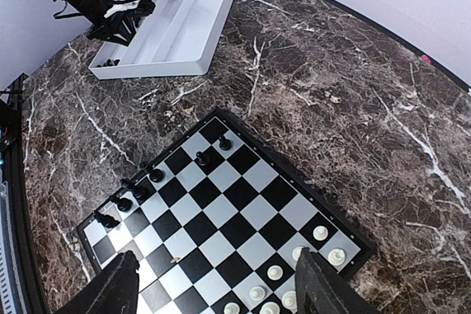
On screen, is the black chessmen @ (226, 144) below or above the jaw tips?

The black chessmen @ (226, 144) appears above the jaw tips in the shot.

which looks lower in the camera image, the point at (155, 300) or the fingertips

The point at (155, 300) is lower in the camera image.

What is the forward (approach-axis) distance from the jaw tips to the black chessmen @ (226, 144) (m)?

Close to 0.253 meters.

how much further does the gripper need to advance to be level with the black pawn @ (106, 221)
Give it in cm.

It's 19.4 centimeters.

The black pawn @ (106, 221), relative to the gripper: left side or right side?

Looks like left.

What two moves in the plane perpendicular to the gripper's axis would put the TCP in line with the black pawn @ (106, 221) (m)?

It's 0.147 meters left and 0.178 meters down in the gripper's frame.

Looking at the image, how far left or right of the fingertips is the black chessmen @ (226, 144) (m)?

0.012 meters right or so.

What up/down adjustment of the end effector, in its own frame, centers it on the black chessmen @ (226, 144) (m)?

Move the gripper 0.091 meters down.

